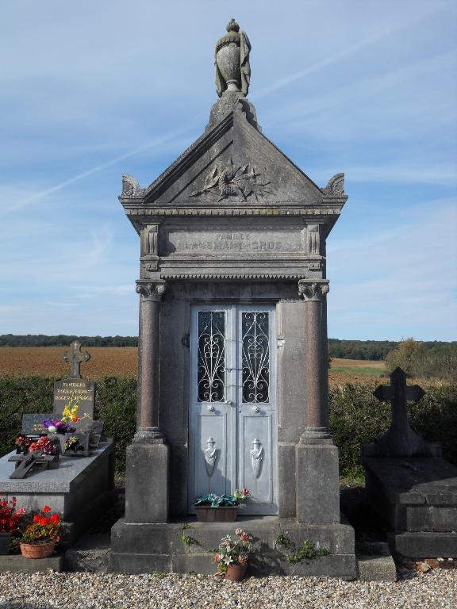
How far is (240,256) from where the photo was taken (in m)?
6.27

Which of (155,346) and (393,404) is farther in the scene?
(393,404)

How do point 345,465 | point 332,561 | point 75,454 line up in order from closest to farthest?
point 332,561
point 75,454
point 345,465

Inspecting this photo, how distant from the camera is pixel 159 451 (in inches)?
235

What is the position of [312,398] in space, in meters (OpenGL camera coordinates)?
(0.98, -1.10, -6.08)

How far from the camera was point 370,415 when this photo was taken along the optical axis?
10445 millimetres

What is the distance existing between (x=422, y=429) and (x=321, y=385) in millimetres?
5246

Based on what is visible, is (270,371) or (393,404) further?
(393,404)

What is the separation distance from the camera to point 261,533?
18.5 feet

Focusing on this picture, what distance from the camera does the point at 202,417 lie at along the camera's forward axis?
6348mm

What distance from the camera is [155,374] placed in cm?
613

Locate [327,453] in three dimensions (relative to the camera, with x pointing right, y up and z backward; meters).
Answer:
(1.12, -1.69, -5.91)

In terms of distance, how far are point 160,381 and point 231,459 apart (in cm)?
128

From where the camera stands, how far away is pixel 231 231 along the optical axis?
637 cm

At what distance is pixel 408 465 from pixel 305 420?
6.98 feet

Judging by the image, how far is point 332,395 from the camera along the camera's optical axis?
35.7 ft

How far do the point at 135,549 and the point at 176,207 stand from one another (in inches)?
154

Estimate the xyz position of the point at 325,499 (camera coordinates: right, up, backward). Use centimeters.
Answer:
(109, -219, -586)

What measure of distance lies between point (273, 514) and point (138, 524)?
161 centimetres

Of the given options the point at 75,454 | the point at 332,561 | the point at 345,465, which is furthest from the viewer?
the point at 345,465

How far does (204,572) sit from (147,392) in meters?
2.03

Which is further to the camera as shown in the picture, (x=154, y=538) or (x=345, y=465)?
(x=345, y=465)

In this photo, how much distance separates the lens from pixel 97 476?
7.59m
